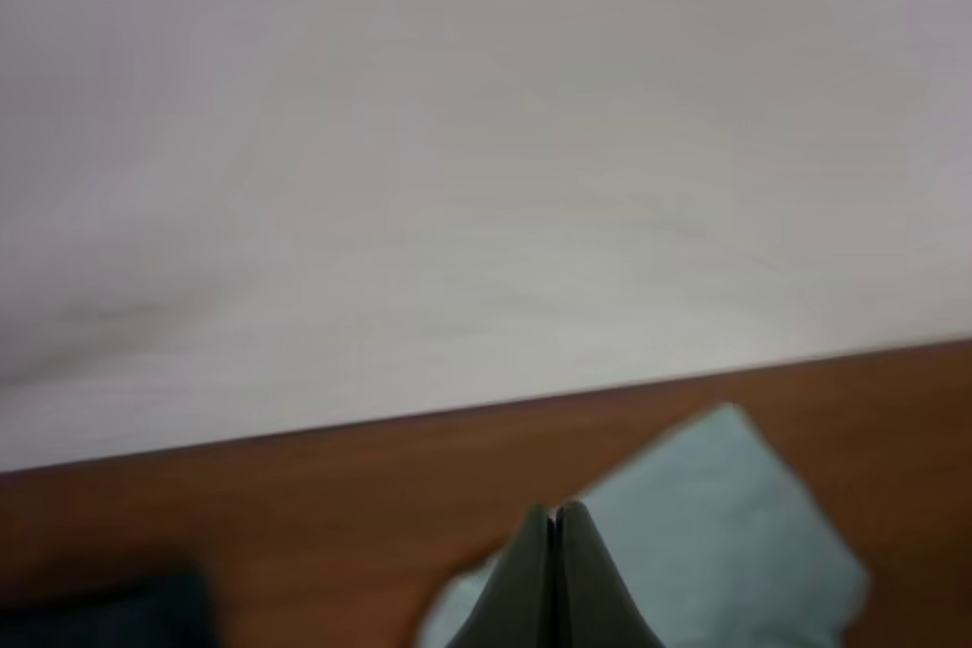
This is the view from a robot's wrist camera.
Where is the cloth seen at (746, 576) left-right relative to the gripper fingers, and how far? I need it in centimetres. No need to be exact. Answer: 13 centimetres right
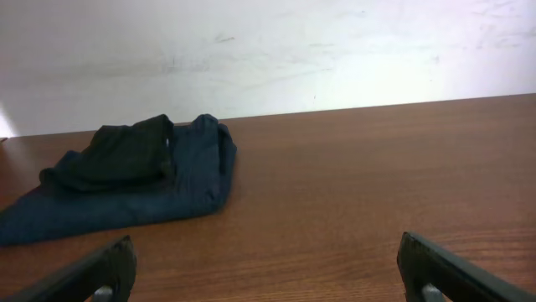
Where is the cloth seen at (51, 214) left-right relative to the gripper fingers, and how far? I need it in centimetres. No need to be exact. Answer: 26 centimetres left
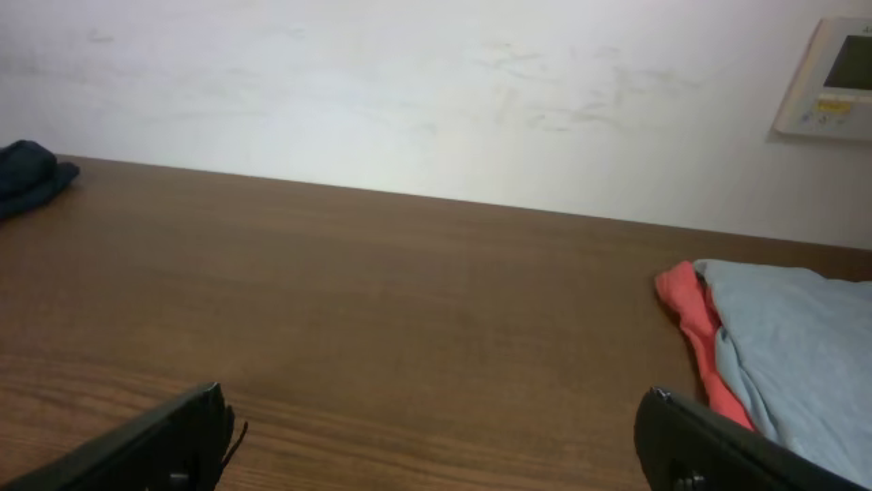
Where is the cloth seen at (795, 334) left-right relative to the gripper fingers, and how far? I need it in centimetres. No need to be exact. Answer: 29 centimetres right
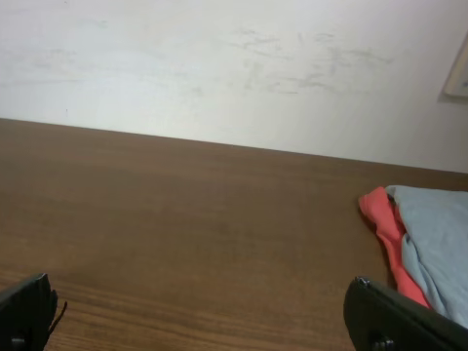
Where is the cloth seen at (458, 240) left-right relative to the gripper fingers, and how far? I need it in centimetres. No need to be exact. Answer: 29 centimetres right
